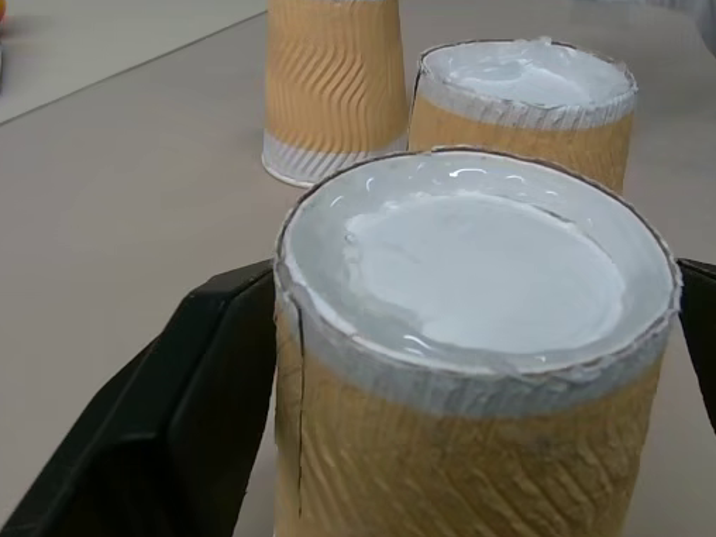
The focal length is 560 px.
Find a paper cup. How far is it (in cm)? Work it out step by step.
Position in the image: (336, 92)
Endpoints: (267, 71), (402, 76)
Apparent span = √((402 - 267)² + (76 - 71)²) = 135 px
True span ≈ 5.6 cm
Distance = focal length × true span / apparent span = 560 × 5.6 / 135 = 23.2 cm
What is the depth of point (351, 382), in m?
0.06
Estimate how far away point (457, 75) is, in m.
0.13
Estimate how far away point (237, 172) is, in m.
0.25
